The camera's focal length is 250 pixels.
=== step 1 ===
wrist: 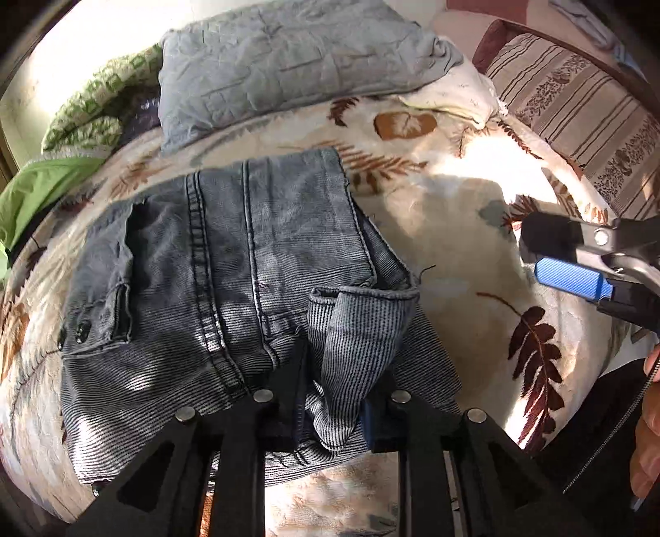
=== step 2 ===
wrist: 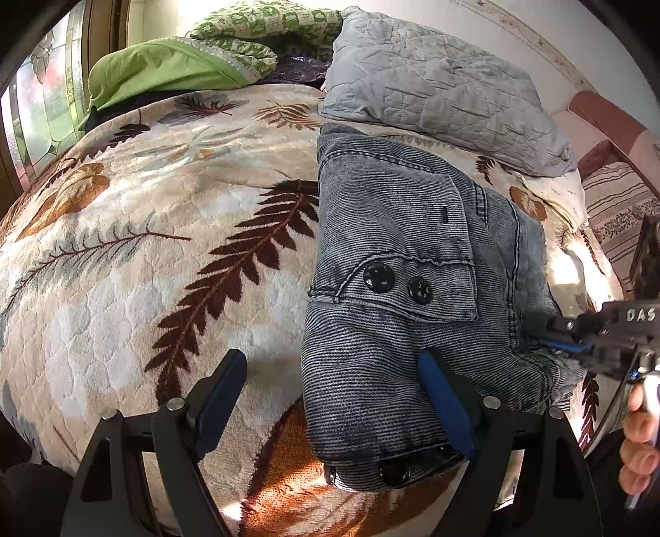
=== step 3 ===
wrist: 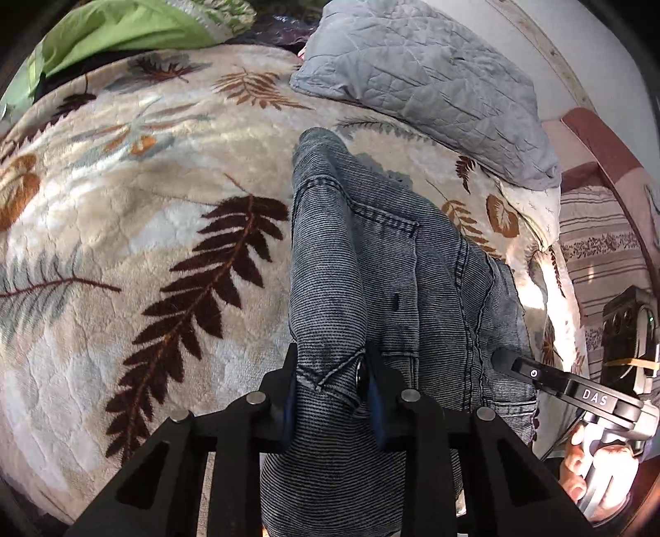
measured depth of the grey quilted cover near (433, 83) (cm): 30
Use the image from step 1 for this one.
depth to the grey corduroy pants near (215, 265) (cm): 13
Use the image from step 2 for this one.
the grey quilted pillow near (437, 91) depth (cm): 35
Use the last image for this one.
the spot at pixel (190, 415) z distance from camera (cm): 7
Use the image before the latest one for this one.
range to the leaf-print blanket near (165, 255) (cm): 15
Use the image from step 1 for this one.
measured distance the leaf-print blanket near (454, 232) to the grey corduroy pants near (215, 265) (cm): 18
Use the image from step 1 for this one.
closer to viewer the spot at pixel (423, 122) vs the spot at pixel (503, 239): spot at pixel (503, 239)
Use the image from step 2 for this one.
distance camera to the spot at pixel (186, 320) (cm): 13
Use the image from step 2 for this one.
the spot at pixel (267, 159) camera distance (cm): 25
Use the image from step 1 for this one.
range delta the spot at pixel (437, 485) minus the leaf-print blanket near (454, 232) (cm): -15
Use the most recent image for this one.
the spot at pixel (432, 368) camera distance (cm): 13
